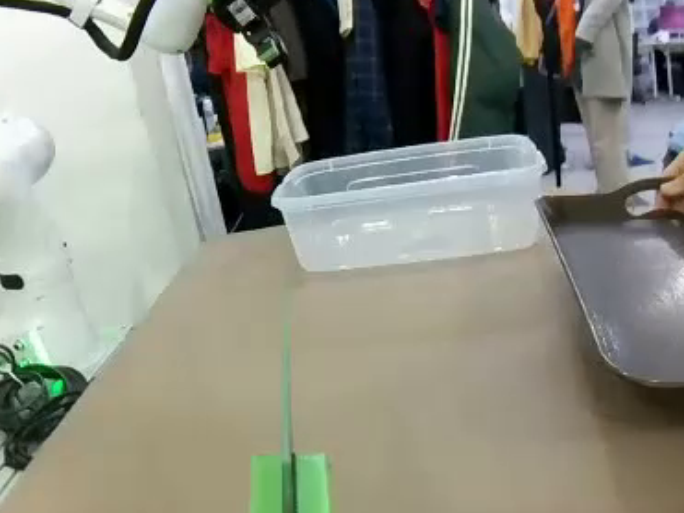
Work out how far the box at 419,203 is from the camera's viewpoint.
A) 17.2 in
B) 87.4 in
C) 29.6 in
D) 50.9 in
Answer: C
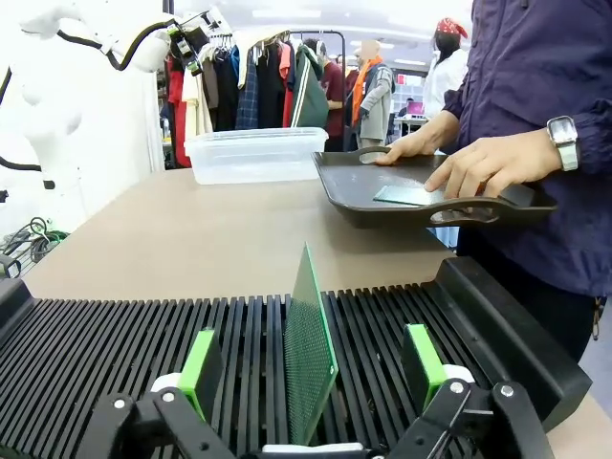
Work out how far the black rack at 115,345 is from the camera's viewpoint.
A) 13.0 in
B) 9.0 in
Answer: B
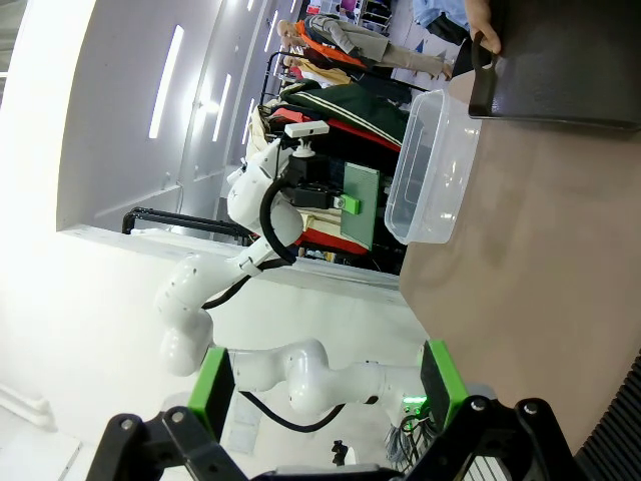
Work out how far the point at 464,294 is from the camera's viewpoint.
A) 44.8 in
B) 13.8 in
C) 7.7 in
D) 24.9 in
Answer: D
